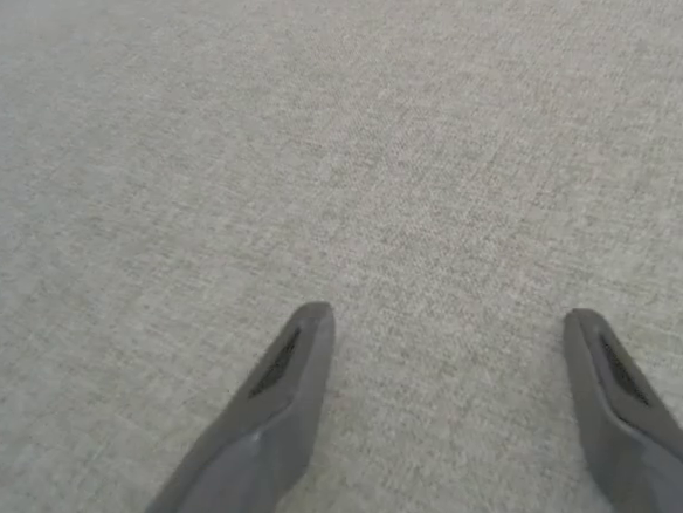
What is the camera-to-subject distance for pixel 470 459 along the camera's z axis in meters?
0.086

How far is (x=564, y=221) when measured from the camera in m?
0.114

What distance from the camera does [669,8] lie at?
16.4 cm

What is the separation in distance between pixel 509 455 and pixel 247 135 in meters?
0.120

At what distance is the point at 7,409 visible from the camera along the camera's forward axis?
12.3 cm

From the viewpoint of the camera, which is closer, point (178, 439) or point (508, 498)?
point (508, 498)

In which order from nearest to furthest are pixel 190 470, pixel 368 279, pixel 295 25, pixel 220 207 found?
pixel 190 470
pixel 368 279
pixel 220 207
pixel 295 25

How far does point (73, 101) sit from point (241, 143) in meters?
0.084

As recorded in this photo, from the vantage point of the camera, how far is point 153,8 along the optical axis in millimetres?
266

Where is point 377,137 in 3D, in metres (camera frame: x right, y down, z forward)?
(0.010, -0.032, 0.154)

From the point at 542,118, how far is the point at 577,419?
3.27 inches

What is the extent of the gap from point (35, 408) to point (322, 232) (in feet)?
0.220

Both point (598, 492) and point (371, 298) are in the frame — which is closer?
point (598, 492)

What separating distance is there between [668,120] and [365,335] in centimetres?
8.9

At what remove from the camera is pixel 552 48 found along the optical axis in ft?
0.535

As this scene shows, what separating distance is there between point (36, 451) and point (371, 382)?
0.211 ft

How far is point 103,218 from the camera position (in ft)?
0.528

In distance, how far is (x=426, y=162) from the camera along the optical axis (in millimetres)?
142

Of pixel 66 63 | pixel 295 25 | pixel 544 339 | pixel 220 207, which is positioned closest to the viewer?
pixel 544 339

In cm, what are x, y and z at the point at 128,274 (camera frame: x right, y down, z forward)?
(-4.9, 0.4, 14.2)

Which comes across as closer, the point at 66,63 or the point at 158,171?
the point at 158,171

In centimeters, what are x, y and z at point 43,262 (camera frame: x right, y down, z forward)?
(-7.3, 0.2, 15.4)

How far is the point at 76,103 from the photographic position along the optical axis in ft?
0.701
